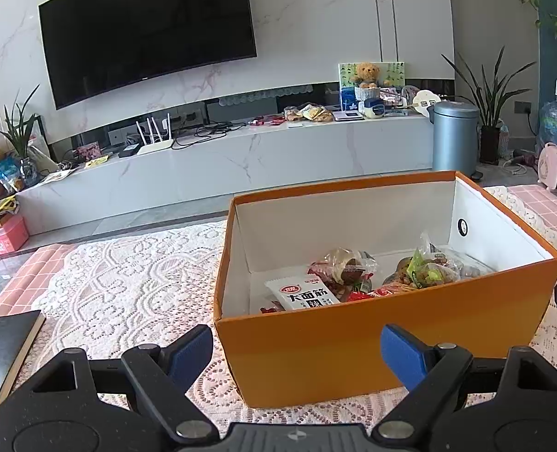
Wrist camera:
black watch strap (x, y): not found
pixel of the green-tinted bag: (x=426, y=270)
open orange box position in the image: (x=368, y=346)
